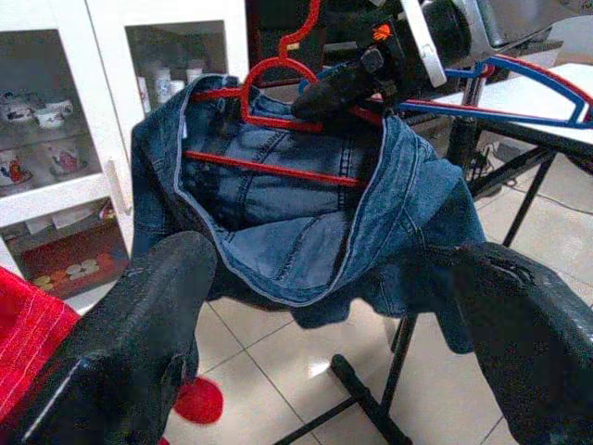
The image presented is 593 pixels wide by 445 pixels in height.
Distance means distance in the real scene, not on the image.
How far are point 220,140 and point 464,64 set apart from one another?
24.3 centimetres

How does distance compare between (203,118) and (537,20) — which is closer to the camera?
(537,20)

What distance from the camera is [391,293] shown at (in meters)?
0.41

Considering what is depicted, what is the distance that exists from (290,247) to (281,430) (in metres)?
0.69

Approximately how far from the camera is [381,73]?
0.910 ft

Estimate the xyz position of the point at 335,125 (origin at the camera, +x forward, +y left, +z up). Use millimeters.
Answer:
(364, -32, 95)

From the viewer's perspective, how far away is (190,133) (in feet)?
1.30

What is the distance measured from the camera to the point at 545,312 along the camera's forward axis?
0.07m

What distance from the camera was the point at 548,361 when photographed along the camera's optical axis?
0.07 meters

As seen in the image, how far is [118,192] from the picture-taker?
893 millimetres

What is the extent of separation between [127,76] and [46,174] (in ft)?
1.00

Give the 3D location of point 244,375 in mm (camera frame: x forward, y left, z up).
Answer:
(981, 153, -394)

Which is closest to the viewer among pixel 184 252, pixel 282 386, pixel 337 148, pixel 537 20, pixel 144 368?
pixel 144 368

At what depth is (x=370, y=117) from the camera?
13.37 inches

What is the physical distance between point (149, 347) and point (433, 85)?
27.2 cm

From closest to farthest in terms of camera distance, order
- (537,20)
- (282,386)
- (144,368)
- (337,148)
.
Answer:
(144,368), (537,20), (337,148), (282,386)

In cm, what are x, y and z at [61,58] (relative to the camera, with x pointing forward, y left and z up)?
(74.6, 48.3, 33.1)

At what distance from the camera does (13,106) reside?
30.68 inches

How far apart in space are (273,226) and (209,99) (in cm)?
14.4

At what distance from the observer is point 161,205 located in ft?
1.35

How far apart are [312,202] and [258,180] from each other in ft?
0.20

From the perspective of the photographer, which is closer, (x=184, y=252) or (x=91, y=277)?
(x=184, y=252)
